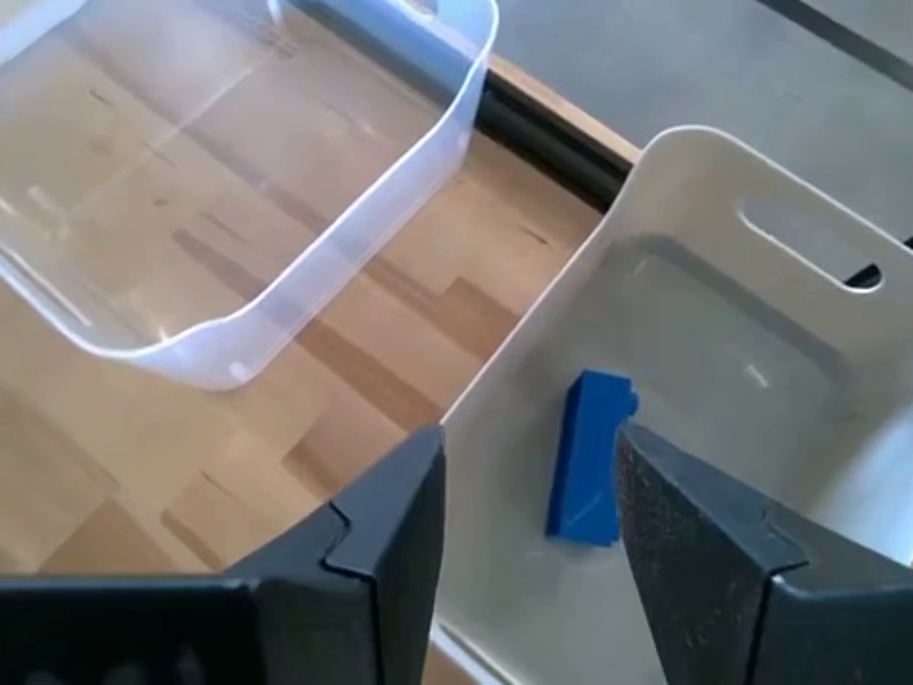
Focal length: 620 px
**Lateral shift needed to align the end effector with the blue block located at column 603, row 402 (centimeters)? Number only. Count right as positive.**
4

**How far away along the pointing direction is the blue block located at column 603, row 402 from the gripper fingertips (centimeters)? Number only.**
12

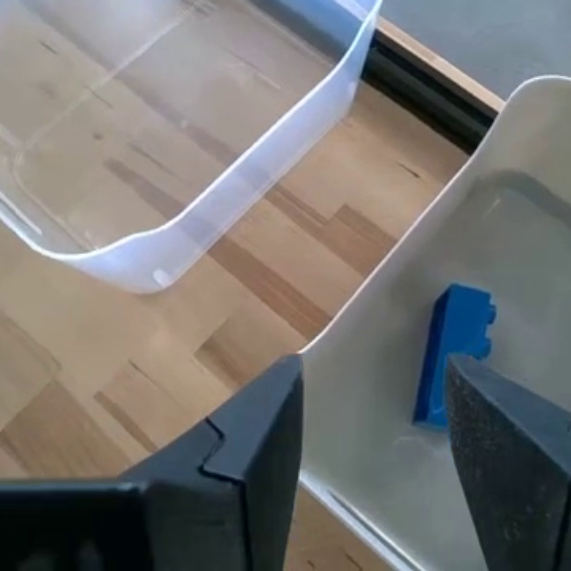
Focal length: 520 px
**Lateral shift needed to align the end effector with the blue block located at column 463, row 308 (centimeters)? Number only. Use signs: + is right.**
5

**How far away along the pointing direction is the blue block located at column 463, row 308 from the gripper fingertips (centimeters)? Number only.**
12

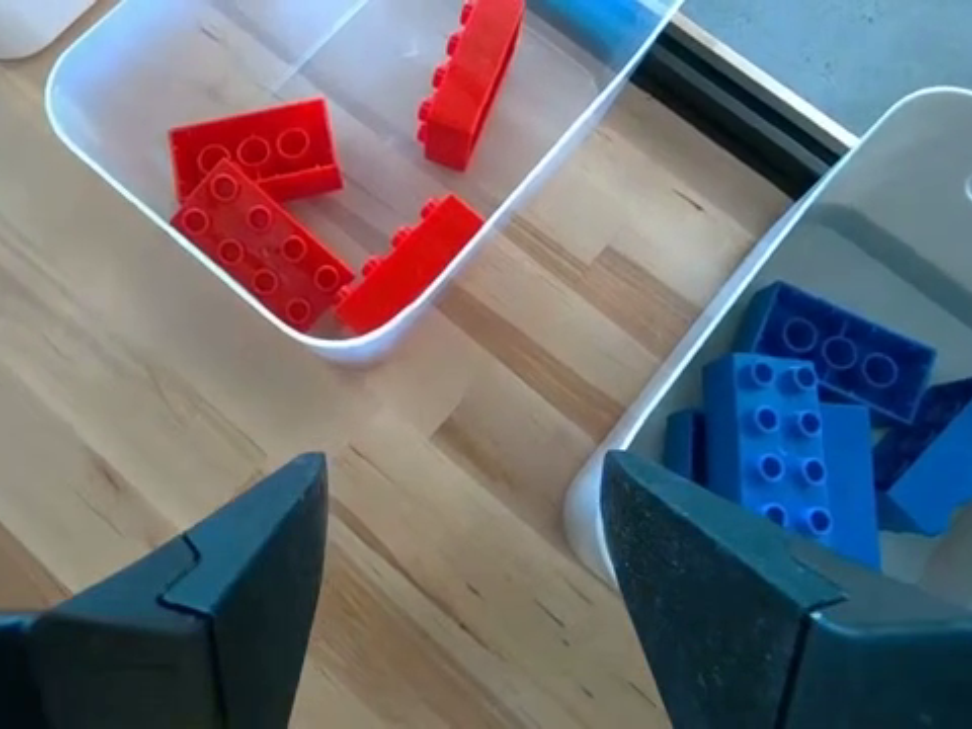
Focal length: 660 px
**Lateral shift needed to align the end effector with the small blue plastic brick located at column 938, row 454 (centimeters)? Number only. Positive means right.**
18

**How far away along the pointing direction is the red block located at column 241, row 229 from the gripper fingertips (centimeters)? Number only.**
15

